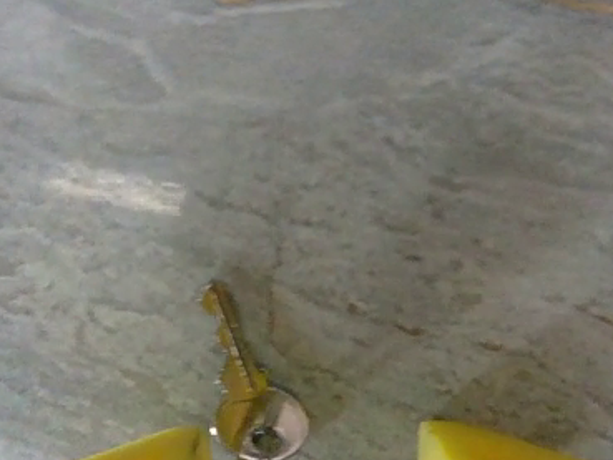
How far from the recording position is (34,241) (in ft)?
0.299

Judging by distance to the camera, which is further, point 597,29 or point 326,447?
point 326,447

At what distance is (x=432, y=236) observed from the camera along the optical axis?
0.259 feet

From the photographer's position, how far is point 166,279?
8.9 centimetres

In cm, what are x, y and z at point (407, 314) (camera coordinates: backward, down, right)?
(-8.5, 1.1, 1.3)

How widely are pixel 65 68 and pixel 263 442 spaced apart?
6.0 centimetres

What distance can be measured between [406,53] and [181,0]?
2.6cm

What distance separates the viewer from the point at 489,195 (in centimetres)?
7.5

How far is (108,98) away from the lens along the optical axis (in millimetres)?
79

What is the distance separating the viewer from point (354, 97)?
0.073 metres

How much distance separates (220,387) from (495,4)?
0.210 feet

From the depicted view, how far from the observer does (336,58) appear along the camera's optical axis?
0.072 m

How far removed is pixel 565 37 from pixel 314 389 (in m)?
0.056

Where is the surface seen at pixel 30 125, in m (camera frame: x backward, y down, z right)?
(-0.083, -0.014, -0.036)

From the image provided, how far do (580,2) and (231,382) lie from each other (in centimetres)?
6.6

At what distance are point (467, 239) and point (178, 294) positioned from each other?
0.040 m

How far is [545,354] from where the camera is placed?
0.273ft

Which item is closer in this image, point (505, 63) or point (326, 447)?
point (505, 63)

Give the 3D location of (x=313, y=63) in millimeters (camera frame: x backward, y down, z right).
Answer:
(-73, -19, 1)

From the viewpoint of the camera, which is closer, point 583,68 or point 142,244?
point 583,68

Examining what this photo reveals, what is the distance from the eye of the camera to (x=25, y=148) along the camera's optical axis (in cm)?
8.5
